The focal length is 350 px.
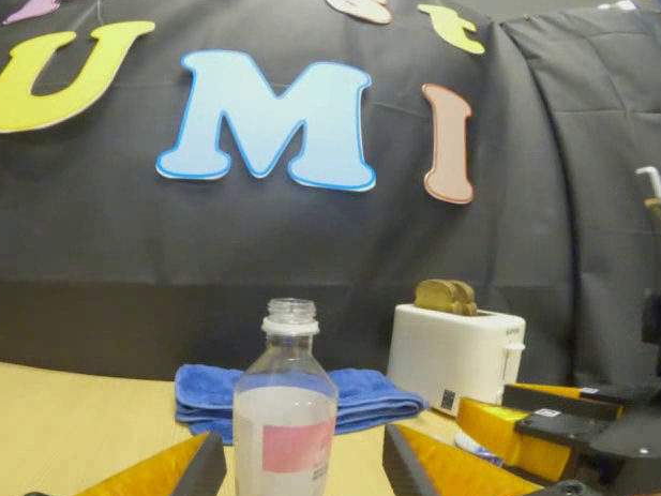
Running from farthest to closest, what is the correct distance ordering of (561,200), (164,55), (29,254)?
(561,200)
(164,55)
(29,254)

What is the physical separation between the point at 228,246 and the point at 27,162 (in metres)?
0.45

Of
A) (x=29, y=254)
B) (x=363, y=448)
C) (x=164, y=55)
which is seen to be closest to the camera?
(x=363, y=448)

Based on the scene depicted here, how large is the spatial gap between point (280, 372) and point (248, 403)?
2.8cm

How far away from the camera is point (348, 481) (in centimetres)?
28.0

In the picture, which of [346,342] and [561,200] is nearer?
[346,342]

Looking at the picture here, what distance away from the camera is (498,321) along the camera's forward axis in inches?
17.15

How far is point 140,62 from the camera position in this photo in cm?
51.5

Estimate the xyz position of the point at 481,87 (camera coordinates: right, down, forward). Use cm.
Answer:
(41.9, -50.6, 77.5)

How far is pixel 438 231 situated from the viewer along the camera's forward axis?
66.4 cm

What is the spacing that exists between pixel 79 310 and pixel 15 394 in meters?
0.20

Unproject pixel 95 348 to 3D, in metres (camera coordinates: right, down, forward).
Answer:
(-0.391, 0.182, 0.450)

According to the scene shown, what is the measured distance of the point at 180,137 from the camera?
525mm

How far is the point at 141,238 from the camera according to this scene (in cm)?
49.1

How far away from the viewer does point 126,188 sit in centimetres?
49.0

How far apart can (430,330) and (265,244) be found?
12.06 inches

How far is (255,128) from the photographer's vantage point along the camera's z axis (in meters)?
0.57

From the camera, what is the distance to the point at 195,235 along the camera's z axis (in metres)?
0.52

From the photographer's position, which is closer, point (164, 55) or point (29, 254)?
point (29, 254)

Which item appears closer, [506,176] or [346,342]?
[346,342]

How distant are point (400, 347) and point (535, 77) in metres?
1.06

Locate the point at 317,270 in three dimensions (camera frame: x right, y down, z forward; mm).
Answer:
(-21, 43, 576)

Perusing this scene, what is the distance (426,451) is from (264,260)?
0.47 meters
